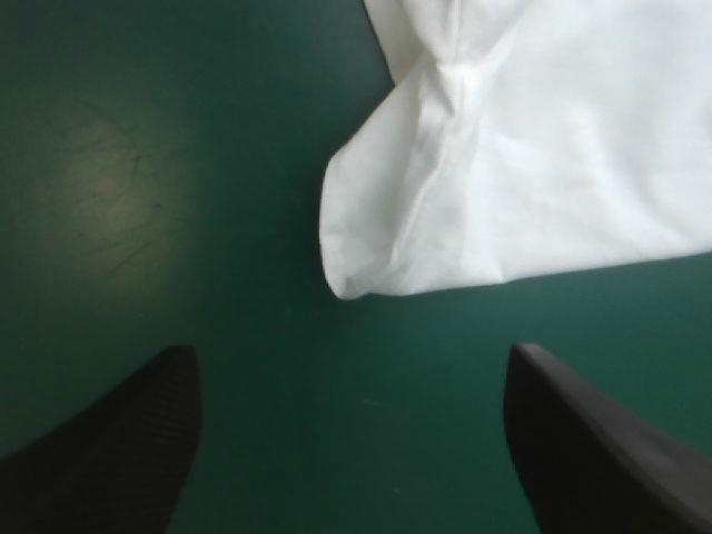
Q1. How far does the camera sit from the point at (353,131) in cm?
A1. 19.3

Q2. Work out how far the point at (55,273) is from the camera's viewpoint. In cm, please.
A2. 20.4

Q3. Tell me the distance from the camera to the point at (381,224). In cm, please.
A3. 18.3

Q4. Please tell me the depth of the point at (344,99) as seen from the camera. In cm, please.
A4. 19.1

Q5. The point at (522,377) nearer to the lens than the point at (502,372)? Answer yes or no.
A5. Yes.

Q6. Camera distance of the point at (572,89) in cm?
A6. 18.9

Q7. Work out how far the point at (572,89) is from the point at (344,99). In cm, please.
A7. 7.8

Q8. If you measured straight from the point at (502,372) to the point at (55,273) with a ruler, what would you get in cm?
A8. 17.2

